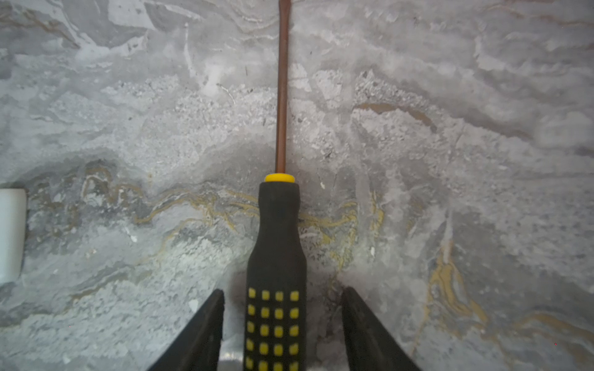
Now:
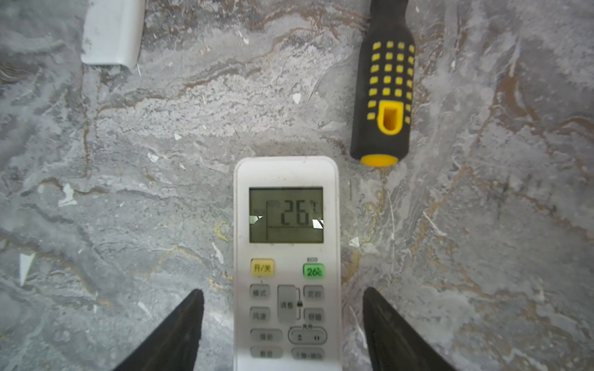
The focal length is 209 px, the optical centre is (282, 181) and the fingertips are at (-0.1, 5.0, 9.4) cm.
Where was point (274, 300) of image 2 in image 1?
out of view
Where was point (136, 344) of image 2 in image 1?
out of view
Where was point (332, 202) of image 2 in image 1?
out of view
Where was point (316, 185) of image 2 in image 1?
out of view
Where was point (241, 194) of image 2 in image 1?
out of view
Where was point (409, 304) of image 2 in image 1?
out of view
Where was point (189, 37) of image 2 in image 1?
[73, 238]
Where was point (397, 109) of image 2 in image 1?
out of view
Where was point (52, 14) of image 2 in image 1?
out of view
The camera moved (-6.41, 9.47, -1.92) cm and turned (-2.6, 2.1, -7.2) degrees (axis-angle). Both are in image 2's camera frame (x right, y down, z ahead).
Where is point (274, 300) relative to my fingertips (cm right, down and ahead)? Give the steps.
In image 1: out of view, so can't triangulate
Depth ≈ 10.5 cm
Right of the camera ≈ -0.4 cm
Down from the camera ≈ 5.6 cm
Offset = (right, down, depth) - fingertips = (-0.4, 5.6, 10.5) - (-0.1, 5.0, 9.4) = (-0.3, 0.6, 1.1) cm
Is that point where the fingertips would close? maybe
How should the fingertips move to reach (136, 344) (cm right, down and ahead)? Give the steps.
In image 1: out of view, so can't triangulate
Depth ≈ 12.4 cm
Right of the camera ≈ -8.7 cm
Down from the camera ≈ 9.2 cm
Offset = (right, down, depth) - fingertips = (-8.7, 9.2, 12.4) - (-0.1, 5.0, 9.4) = (-8.6, 4.2, 3.0) cm
Is that point where the fingertips would close? no
